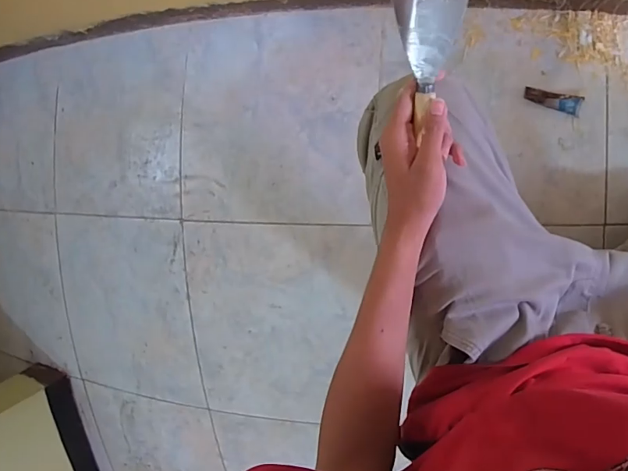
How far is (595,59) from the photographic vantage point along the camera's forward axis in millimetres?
668

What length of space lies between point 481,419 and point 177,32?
2.960ft

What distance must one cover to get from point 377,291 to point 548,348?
0.194 meters

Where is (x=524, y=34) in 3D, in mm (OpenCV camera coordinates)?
(340, -345, 707)

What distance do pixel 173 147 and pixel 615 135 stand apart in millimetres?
834

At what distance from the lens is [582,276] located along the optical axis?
512mm

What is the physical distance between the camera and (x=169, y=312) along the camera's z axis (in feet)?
3.234

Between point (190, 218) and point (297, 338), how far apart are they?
1.004 feet

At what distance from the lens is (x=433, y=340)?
0.503m

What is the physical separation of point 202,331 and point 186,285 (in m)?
0.096

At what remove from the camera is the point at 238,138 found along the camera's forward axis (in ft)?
2.899

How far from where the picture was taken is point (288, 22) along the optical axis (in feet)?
2.723

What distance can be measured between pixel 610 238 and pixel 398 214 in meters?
0.512

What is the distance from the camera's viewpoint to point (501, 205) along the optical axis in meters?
0.492

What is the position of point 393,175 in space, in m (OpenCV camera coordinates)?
(0.075, -0.056, 0.442)

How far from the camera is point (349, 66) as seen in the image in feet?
2.644

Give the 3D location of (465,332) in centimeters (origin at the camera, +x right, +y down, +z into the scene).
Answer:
(14.8, 9.9, 46.0)

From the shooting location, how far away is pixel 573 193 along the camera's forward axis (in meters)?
0.720
